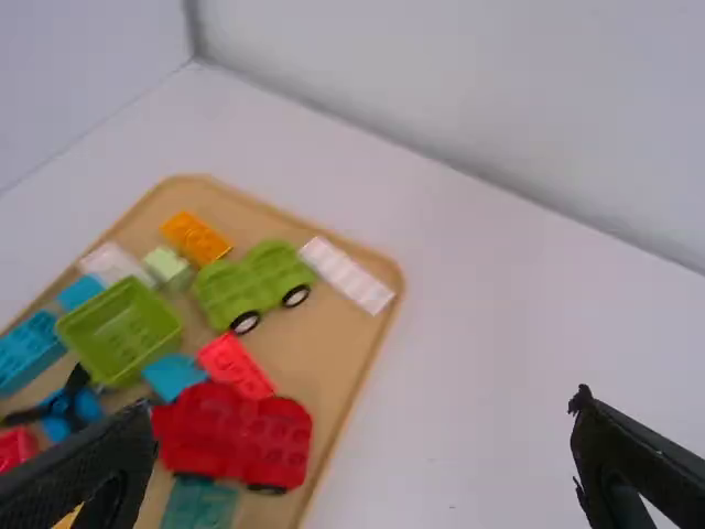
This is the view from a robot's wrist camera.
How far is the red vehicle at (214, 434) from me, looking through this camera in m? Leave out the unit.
0.282

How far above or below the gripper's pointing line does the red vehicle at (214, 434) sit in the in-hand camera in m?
0.149 down

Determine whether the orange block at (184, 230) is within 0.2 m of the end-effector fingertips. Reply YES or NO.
NO.

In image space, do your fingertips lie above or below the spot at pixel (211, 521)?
Above.

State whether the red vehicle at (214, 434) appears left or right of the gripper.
left

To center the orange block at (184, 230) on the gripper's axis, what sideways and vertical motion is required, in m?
0.160 left, 0.066 down

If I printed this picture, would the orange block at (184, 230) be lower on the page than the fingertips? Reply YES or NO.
NO.

